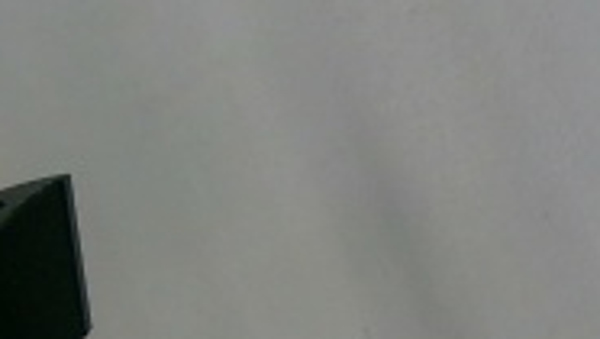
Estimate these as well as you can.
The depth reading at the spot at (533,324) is 9.3 in.
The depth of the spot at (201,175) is 9.9 in.
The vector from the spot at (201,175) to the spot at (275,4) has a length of 2.6 in.
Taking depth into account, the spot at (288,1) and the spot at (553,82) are 3.9 in apart.
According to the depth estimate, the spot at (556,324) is 9.3 in from the camera.
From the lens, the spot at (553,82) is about 9.5 in away.
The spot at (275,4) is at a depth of 9.9 in.
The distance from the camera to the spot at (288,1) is 9.9 in.
